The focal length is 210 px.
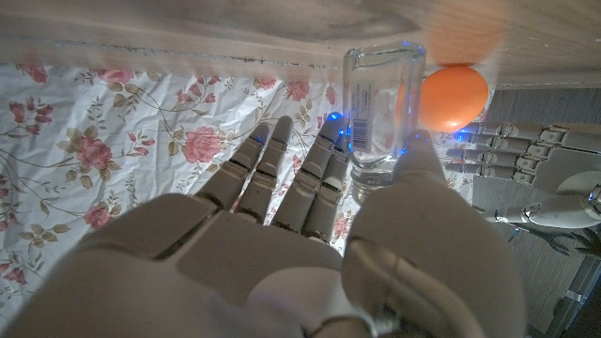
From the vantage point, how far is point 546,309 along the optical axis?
1.508 meters

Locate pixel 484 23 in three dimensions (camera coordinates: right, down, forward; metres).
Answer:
(0.096, -0.076, 0.113)

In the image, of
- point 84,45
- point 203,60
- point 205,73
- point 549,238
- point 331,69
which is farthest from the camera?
point 549,238

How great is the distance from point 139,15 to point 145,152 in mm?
421

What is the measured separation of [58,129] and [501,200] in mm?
2356

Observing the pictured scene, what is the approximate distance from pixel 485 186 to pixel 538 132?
1.831m

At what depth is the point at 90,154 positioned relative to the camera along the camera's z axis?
0.411 m

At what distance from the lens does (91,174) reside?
42.0 centimetres

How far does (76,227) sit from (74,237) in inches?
0.84

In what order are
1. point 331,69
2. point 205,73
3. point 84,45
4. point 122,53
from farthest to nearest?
point 205,73 > point 331,69 > point 122,53 > point 84,45

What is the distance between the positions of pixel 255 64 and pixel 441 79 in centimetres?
23.1

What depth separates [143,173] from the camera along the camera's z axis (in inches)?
18.01

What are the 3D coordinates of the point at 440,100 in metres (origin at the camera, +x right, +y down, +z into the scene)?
(0.162, -0.083, 0.249)

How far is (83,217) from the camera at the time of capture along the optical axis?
435 millimetres

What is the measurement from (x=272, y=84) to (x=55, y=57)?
1.150ft

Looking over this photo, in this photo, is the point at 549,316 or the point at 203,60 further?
the point at 549,316

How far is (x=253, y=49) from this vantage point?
18.7 cm

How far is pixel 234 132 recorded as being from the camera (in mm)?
514

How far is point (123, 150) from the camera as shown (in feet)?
1.407

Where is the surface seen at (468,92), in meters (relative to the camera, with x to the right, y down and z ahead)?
(0.183, -0.087, 0.235)

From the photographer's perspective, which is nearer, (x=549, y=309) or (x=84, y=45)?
(x=84, y=45)

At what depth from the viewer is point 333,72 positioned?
34.3cm

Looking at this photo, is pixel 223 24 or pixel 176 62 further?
pixel 176 62
